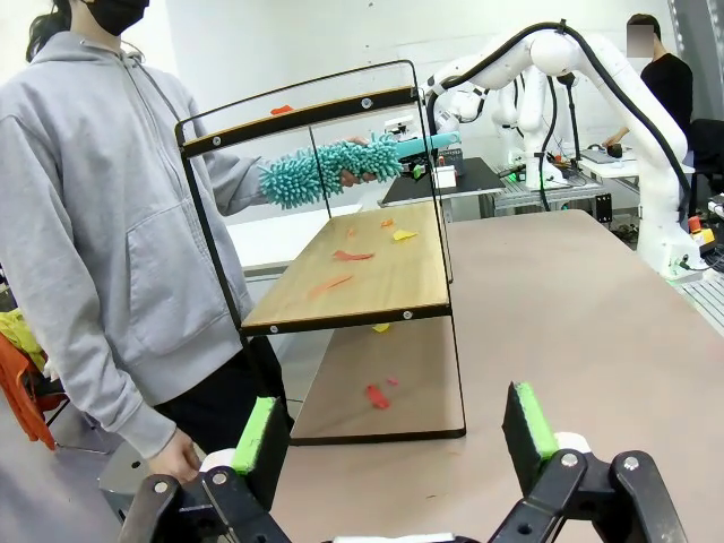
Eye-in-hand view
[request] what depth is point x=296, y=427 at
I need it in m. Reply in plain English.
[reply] The distance between the lens and point x=296, y=427 is 0.468 m.
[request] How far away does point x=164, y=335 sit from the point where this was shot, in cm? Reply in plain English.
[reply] In this image, the depth of point x=164, y=335 is roughly 50.6 cm.
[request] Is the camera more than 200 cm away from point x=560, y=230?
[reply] no
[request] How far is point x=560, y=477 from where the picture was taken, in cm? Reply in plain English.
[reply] The camera is separated from point x=560, y=477 by 8.2 cm.
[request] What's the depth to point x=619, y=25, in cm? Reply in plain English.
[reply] The camera is separated from point x=619, y=25 by 268.3 cm.
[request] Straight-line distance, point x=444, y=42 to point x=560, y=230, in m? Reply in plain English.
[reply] The distance separating point x=444, y=42 and point x=560, y=230 is roughly 2.861 m.
